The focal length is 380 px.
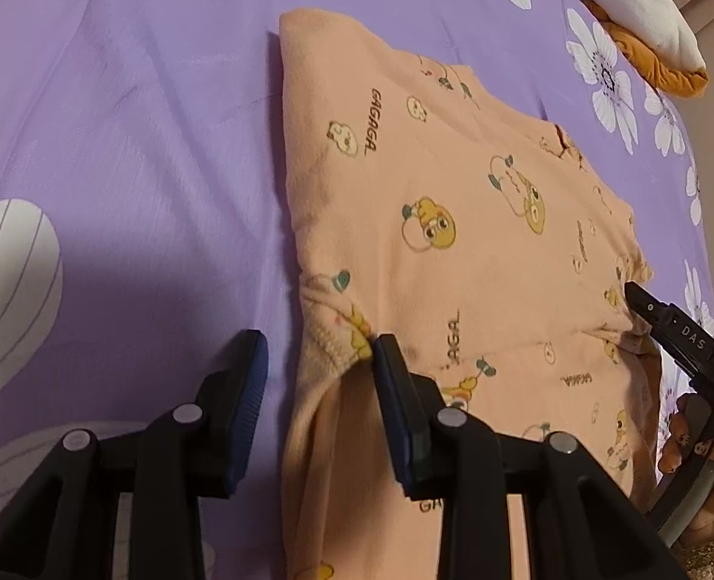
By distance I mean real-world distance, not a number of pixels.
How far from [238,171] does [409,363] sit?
91 mm

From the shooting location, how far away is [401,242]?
138mm

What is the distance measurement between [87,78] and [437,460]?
0.166m

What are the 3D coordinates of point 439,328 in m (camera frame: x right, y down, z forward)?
(0.031, 0.015, 0.141)

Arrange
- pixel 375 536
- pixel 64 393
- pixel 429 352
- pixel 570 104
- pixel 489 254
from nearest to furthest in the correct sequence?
pixel 64 393, pixel 375 536, pixel 429 352, pixel 489 254, pixel 570 104

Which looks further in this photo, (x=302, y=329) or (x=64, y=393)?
(x=302, y=329)

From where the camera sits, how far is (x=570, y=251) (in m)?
0.208

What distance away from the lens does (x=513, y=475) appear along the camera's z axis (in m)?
0.069

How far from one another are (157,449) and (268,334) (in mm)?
57

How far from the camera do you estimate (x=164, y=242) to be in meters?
0.104

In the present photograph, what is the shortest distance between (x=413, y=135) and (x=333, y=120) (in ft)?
0.149

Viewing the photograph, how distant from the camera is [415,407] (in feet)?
0.272

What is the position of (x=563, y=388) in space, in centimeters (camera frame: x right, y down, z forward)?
(10.7, 5.3, 17.0)

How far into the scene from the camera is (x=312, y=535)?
0.319 ft

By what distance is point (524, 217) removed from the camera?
0.185m

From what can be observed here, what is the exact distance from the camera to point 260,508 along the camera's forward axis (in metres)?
0.098

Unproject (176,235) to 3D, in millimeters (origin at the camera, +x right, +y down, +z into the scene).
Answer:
(-56, -16, 107)

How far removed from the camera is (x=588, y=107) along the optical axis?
35.8cm

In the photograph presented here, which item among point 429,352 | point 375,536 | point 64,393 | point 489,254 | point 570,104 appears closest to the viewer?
point 64,393

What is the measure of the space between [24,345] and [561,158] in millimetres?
325

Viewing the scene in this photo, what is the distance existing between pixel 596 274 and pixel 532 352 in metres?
0.104

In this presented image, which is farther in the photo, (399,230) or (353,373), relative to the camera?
(399,230)

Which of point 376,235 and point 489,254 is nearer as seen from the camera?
point 376,235
